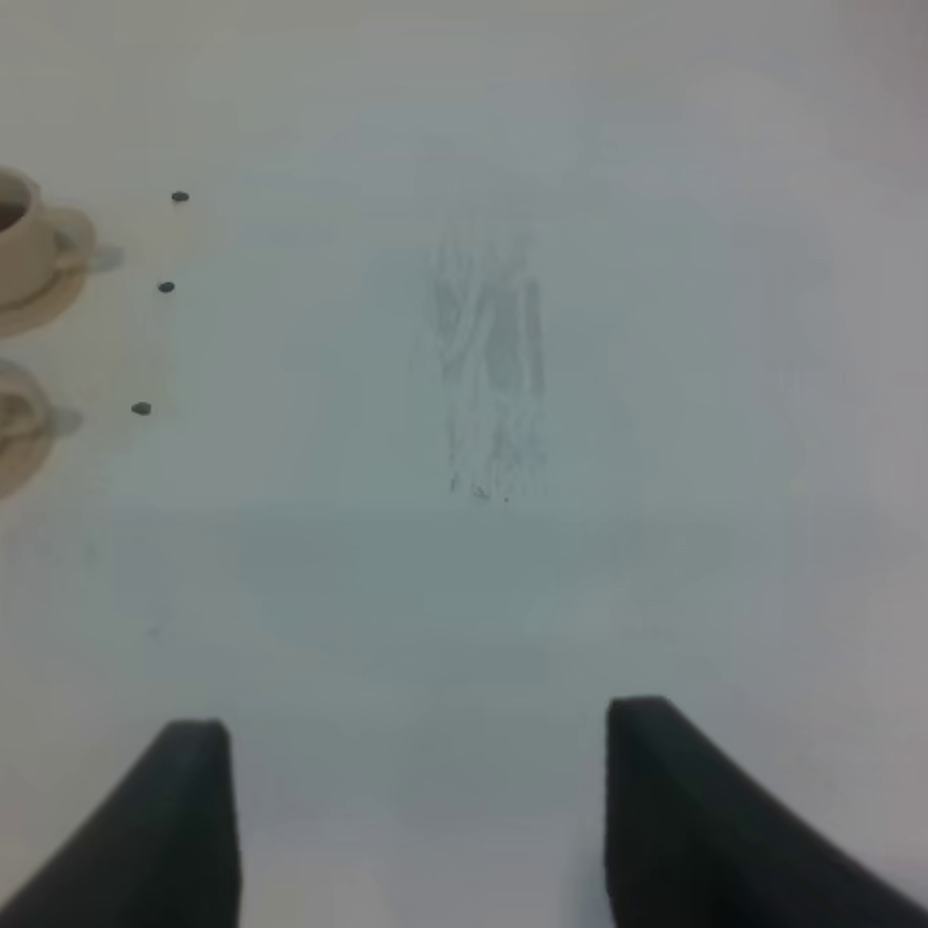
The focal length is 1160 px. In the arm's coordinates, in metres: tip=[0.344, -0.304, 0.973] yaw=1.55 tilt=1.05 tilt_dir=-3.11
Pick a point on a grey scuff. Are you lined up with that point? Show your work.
Grey scuff: at (495, 377)
Spot straight below the gripper: below the picture
Offset right in the picture ~ 0.031 m
Offset up in the picture ~ 0.278 m
Picture right, in the arm's axes = (cos(yaw), sin(yaw)) = (cos(1.55), sin(1.55)) = (0.021, 1.000)
Picture up, in the arm's axes = (-sin(yaw), cos(yaw)) = (-1.000, 0.021)
Move = offset right * picture right + offset up * picture up = 0.031 * (0.021, 1.000) + 0.278 * (-1.000, 0.021) = (-0.277, 0.037) m
Goal = tip + move = (0.344, -0.304) + (-0.277, 0.037) = (0.067, -0.267) m
Length of the move = sqrt((-0.277)**2 + 0.037**2) = 0.279 m
Lined up (within 0.02 m)? 0.279 >= 0.02, so no
